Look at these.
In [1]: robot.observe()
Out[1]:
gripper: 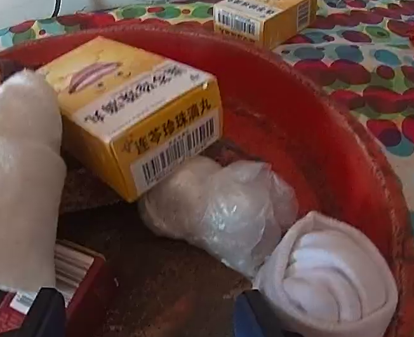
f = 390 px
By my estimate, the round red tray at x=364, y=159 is 16 cm from the camera.
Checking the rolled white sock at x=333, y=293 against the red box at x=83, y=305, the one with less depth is the rolled white sock.
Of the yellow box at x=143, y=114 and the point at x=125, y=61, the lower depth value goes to the yellow box at x=143, y=114.
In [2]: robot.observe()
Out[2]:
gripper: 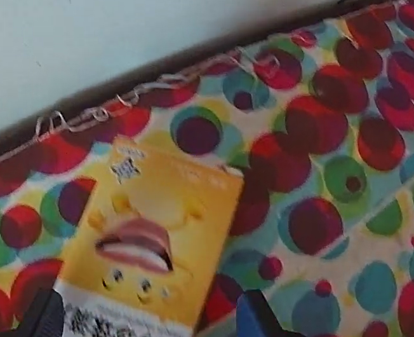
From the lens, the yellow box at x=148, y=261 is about 13 cm away.
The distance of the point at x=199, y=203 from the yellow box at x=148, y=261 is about 3 cm.
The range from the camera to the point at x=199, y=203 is 14 cm.
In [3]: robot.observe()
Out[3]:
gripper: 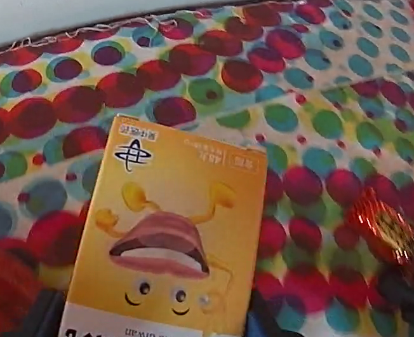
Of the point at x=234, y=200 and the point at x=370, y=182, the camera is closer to the point at x=234, y=200.
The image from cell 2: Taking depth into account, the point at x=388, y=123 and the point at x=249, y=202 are 10 cm apart.
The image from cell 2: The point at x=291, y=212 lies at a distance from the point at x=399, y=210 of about 6 cm.
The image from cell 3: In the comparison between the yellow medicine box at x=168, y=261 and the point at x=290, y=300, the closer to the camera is the yellow medicine box at x=168, y=261.
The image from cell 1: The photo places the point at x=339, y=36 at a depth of 32 cm.
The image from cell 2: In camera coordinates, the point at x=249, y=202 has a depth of 17 cm.
